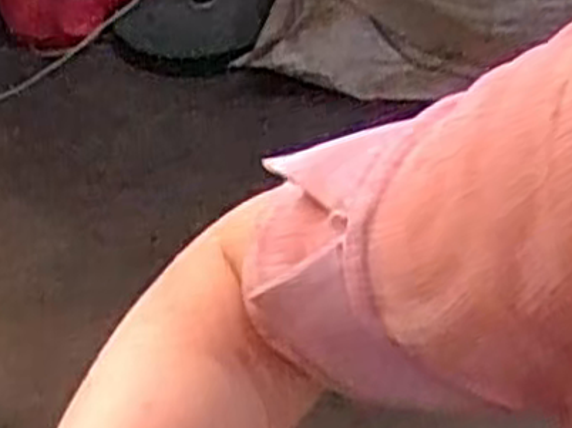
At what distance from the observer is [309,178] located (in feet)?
1.165

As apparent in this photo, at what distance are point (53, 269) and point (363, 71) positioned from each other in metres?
0.513

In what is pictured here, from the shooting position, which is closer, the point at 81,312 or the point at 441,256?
the point at 441,256

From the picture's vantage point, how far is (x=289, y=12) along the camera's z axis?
153.0 cm

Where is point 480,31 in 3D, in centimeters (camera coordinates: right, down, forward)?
(25.1, -23.5, 133.9)

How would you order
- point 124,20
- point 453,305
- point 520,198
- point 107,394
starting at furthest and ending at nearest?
1. point 124,20
2. point 107,394
3. point 453,305
4. point 520,198

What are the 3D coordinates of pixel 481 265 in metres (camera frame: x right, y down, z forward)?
(0.054, 0.014, 0.290)

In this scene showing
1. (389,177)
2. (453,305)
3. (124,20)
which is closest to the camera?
(453,305)

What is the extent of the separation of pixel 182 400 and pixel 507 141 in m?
0.161

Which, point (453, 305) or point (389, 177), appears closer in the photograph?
point (453, 305)

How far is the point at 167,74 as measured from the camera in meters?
1.582

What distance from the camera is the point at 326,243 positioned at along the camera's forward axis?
347 millimetres

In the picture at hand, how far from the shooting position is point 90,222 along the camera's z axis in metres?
1.421

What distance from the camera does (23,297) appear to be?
1371mm

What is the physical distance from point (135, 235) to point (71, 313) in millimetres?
138

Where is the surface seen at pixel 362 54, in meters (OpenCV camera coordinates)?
(0.109, -0.228, 1.481)

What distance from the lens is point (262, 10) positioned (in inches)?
71.28

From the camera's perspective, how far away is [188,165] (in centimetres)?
145.6

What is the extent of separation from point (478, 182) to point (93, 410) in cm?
17.1

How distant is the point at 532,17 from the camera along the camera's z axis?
4.321ft

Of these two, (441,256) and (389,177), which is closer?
(441,256)

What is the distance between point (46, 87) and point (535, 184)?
141.7cm

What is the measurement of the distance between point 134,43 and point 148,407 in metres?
1.402
